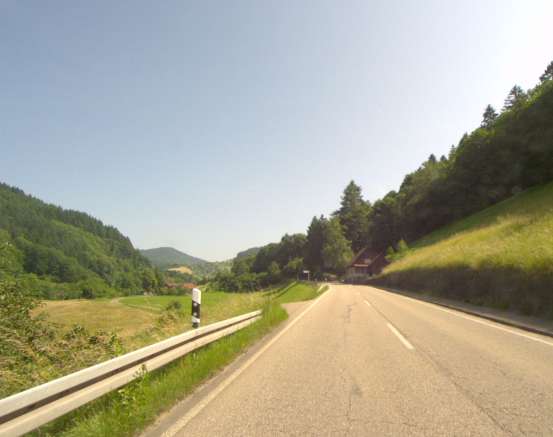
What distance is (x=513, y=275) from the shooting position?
1242cm

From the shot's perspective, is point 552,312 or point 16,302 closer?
point 16,302

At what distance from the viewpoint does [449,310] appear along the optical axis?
14861mm

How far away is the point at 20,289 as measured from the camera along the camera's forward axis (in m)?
8.39

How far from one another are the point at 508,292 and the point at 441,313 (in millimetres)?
2860

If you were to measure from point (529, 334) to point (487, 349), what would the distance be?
105 inches

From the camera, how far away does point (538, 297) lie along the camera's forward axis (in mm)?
10370

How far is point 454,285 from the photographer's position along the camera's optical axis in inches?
763

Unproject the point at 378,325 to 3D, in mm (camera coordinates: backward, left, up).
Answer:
(-10932, -3473, -3571)

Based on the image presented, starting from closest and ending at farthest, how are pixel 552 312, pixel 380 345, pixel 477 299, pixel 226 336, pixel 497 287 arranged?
pixel 226 336
pixel 380 345
pixel 552 312
pixel 497 287
pixel 477 299

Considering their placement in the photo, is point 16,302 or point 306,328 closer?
point 16,302

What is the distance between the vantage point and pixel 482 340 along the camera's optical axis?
7.80m

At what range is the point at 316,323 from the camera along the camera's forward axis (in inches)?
472

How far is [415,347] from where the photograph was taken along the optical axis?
719 centimetres

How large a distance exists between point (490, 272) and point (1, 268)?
1697 cm

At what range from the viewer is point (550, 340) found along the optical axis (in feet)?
23.4

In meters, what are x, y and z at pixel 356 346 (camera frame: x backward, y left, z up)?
(-7.61, -1.90, -2.99)

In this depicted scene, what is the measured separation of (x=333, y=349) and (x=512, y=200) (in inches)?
3247

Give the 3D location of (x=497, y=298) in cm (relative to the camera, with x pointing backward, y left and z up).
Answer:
(-1339, -974, -338)

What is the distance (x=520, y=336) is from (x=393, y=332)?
11.3 feet

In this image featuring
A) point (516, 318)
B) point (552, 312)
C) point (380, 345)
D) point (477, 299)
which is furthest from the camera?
point (477, 299)

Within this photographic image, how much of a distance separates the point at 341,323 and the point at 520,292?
23.5 feet

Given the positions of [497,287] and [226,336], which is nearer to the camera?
[226,336]
